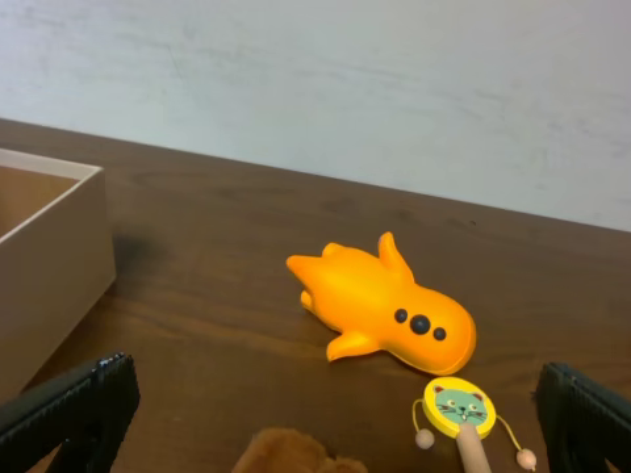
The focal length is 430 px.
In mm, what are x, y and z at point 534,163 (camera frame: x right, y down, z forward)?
(309, -103, 586)

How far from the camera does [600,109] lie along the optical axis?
541 millimetres

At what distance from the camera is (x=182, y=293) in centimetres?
36.7

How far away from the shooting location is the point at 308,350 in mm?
332

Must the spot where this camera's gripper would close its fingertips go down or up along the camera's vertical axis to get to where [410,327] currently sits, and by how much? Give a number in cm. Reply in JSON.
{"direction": "down", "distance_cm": 2.9}

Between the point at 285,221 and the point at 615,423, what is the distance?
0.436m

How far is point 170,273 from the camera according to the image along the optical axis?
38.7 cm

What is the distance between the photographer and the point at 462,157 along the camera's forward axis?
0.590 metres

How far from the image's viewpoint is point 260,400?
11.35 inches

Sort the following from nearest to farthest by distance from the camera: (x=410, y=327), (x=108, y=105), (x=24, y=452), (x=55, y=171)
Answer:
(x=24, y=452), (x=410, y=327), (x=55, y=171), (x=108, y=105)

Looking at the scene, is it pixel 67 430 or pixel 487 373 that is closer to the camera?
pixel 67 430

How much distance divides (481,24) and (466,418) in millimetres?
453

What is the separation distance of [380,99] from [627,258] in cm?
38.8

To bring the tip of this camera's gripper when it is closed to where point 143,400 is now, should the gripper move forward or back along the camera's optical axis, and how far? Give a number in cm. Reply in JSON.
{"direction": "forward", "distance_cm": 18.2}

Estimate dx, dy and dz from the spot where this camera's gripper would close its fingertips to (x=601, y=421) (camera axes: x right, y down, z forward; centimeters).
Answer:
(4.7, -0.2, -2.2)

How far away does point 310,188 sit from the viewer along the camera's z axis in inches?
22.79

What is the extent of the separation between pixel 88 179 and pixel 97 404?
25.9 cm

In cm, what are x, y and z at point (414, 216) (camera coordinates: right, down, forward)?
(13.0, -2.7, 55.4)

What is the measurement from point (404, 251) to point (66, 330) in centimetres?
32.5

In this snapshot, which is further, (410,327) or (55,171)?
(55,171)

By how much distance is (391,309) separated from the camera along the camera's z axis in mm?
303

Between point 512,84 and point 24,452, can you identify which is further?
point 512,84

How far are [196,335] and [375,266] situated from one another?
0.146 m

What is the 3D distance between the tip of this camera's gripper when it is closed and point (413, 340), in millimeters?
212

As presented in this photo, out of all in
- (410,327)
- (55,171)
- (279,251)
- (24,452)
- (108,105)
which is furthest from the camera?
(108,105)

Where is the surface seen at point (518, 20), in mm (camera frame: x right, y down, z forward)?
(245, -261, 500)

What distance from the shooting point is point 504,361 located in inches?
13.73
